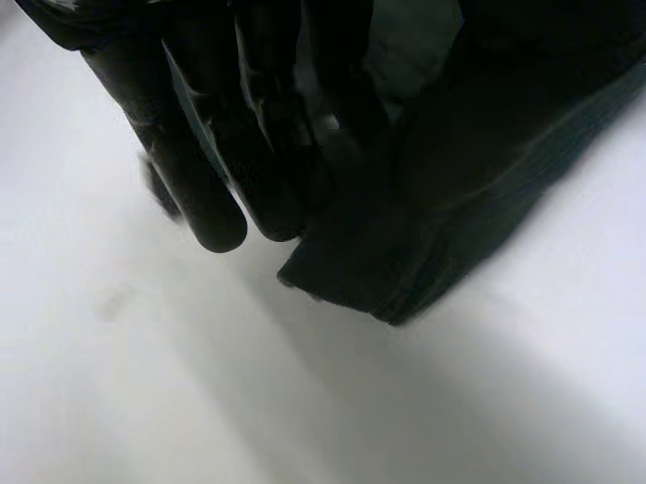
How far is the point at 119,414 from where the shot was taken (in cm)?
22.7

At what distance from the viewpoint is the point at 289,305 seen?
21.4 centimetres

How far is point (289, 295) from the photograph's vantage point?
215 millimetres

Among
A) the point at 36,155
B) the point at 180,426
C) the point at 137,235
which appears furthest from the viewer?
the point at 36,155

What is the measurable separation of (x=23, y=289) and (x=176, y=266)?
0.456 feet

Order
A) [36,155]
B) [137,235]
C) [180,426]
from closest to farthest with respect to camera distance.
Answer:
[180,426] < [137,235] < [36,155]

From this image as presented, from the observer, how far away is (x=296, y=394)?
0.643 ft

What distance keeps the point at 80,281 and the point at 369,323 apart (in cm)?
21.3

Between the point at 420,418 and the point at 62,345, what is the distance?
0.233 m

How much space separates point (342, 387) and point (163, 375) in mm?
109

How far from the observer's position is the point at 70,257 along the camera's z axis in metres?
0.294

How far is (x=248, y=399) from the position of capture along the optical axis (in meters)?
0.204

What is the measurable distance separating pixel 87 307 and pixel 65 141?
19.5 centimetres

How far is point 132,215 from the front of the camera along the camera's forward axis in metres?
0.290

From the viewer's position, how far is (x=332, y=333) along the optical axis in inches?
7.84

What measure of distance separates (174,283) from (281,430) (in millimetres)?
112

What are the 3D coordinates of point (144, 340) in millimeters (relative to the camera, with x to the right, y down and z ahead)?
(-109, 58, 240)

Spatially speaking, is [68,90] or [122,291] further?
[68,90]

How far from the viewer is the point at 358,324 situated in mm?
195

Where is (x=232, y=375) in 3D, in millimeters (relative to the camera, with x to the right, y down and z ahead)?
(-49, 70, 212)

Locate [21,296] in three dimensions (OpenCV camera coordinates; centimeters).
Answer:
(-22.5, 3.8, 29.2)

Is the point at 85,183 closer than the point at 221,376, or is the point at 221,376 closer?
the point at 221,376
